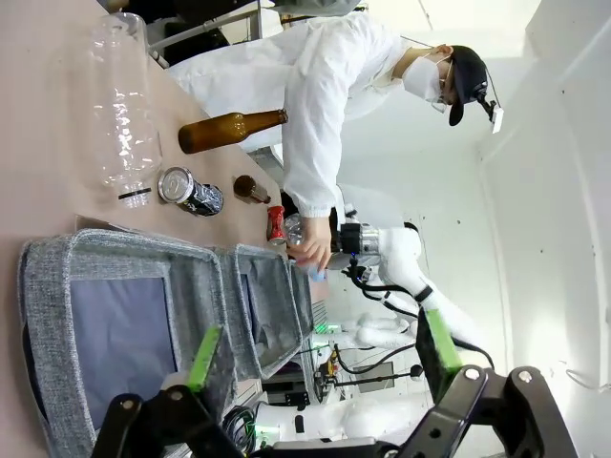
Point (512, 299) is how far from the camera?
3150 millimetres
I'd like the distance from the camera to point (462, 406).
76 millimetres
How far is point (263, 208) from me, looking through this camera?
1031 millimetres
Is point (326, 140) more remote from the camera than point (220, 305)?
yes
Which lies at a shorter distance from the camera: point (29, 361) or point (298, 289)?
point (29, 361)
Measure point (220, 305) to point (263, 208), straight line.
586 millimetres
